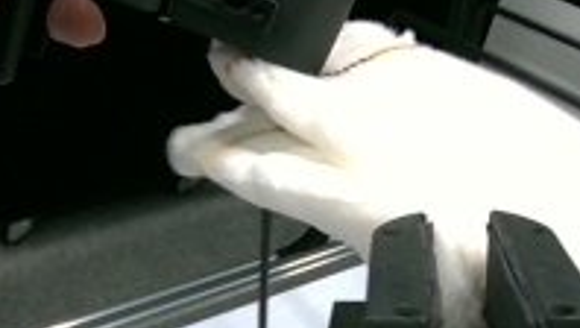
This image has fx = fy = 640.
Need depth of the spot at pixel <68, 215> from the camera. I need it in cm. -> 165.5 centimetres
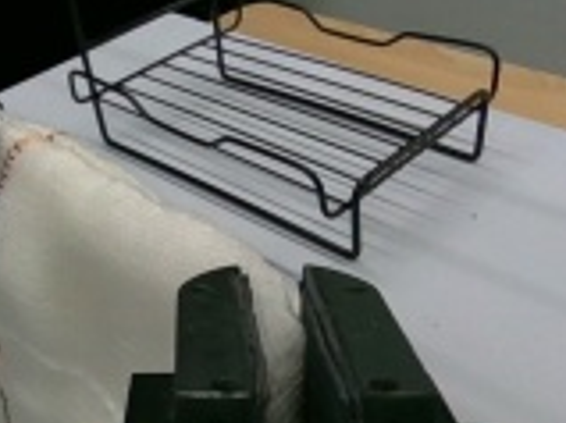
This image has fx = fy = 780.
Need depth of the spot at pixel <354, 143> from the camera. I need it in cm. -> 46.3 centimetres
